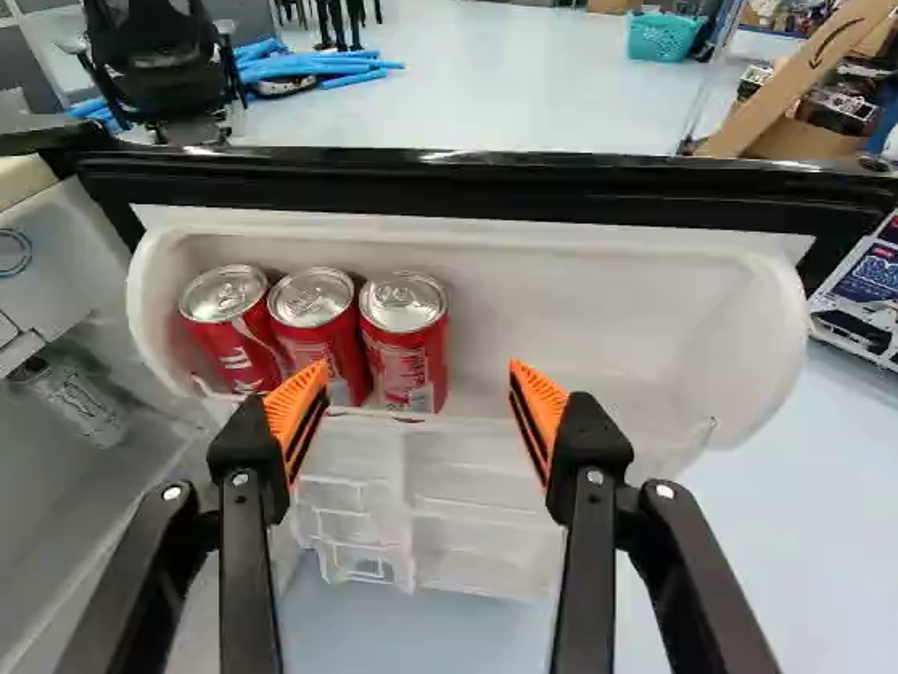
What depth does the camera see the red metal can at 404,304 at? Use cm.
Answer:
~22.9 centimetres
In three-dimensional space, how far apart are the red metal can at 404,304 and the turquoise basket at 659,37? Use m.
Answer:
~4.129 metres
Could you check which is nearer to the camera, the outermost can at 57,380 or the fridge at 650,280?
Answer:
the fridge
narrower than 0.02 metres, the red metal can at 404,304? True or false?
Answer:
false
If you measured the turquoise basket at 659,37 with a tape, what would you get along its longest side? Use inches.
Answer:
~19.5 inches
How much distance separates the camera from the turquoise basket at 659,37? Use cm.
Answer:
~311.6 centimetres
